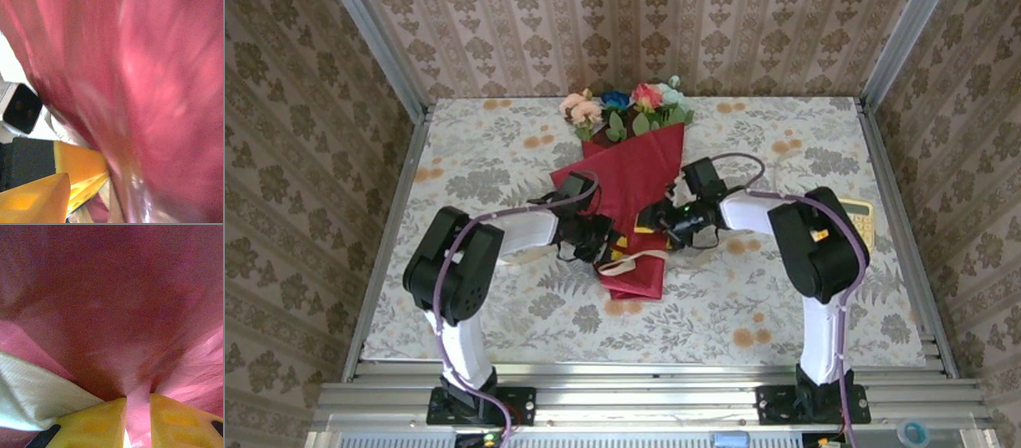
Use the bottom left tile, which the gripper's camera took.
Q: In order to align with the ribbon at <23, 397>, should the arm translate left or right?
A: left
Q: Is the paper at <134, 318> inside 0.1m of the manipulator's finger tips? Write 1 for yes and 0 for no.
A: 1
